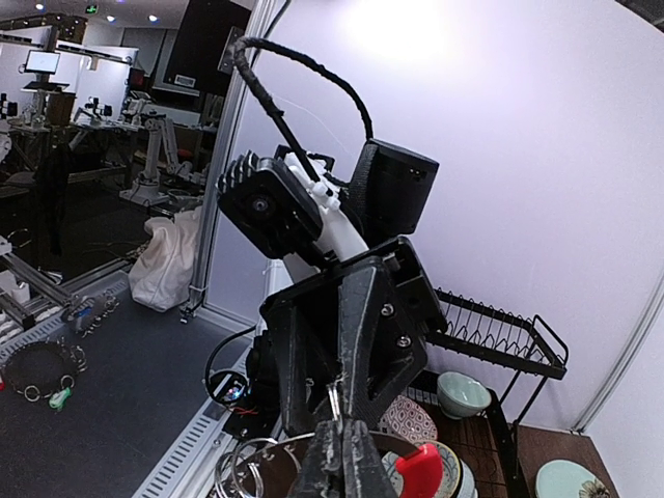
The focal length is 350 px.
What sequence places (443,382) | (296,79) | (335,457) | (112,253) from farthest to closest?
(112,253) > (443,382) > (296,79) > (335,457)

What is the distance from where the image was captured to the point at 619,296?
605mm

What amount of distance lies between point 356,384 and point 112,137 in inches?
174.63

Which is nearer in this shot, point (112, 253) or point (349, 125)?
point (349, 125)

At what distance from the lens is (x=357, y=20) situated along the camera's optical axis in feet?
1.84

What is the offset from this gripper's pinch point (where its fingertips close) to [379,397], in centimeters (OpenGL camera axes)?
(1.7, -1.2, -5.3)

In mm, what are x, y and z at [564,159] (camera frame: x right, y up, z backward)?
(436, 165, -562)

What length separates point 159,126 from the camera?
1.12 metres

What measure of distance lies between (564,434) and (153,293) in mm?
978

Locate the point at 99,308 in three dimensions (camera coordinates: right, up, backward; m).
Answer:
(-0.496, -0.131, -0.613)

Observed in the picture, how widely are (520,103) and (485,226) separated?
245mm

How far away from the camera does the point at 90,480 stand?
29.9cm

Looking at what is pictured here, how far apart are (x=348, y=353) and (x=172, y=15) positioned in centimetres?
521.4

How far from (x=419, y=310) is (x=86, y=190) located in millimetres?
4168

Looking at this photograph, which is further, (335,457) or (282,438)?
(282,438)

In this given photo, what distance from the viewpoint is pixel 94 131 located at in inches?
112.10

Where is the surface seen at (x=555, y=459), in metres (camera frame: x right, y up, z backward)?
(0.459, -0.447, -0.545)

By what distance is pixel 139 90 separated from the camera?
360.7 cm

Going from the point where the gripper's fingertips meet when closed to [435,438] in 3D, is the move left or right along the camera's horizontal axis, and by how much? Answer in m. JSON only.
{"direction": "right", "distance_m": 0.162}

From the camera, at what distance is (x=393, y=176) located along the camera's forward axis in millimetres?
239

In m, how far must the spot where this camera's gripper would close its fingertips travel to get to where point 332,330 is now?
0.10

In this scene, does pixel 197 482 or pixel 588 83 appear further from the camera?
pixel 588 83

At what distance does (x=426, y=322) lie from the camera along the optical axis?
0.20 metres

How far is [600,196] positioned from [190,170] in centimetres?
122.8

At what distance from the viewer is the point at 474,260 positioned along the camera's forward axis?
64.3 centimetres

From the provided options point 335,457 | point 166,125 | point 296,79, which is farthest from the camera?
point 166,125

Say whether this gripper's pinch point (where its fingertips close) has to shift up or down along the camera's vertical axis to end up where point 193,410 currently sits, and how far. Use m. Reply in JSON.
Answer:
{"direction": "down", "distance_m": 0.205}
